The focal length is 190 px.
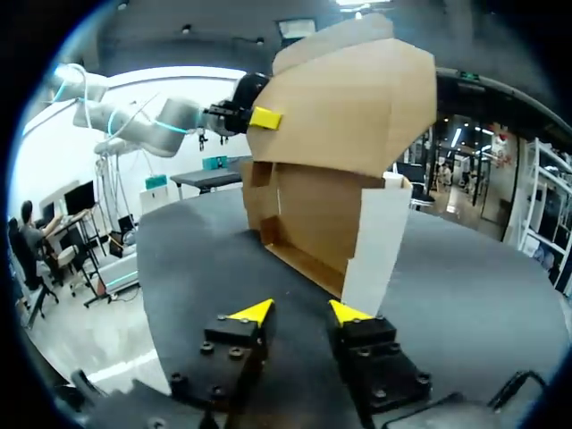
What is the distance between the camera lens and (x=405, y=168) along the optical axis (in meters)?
1.436

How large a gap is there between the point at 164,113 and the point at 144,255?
0.319m

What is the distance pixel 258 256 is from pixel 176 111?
1.263 feet

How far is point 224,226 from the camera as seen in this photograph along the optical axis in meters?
0.392

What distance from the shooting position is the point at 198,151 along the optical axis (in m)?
2.518

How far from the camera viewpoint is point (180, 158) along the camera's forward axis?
2312 mm

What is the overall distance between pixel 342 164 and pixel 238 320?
0.129 meters

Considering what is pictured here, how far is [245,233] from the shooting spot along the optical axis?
358 millimetres

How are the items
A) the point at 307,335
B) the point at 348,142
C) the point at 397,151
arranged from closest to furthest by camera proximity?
the point at 397,151
the point at 348,142
the point at 307,335

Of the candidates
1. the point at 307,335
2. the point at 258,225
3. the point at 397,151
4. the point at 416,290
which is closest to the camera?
the point at 397,151

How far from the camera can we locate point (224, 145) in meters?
2.817

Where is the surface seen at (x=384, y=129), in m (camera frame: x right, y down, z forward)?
(0.060, -0.071, 0.108)

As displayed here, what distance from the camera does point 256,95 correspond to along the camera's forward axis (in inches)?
9.44

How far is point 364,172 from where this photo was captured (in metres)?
0.126

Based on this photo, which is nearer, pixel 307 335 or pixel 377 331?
pixel 377 331

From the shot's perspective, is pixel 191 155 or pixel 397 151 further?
pixel 191 155

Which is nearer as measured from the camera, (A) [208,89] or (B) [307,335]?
(B) [307,335]

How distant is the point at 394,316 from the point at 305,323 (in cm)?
9.7

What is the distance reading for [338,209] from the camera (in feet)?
0.695

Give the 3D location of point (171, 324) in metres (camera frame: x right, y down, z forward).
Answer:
(-0.138, 0.102, 0.148)

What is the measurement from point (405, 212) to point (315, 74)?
16.9 centimetres

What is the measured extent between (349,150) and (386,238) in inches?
2.82

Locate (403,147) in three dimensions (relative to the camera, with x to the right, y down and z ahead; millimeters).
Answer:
(67, -53, 98)
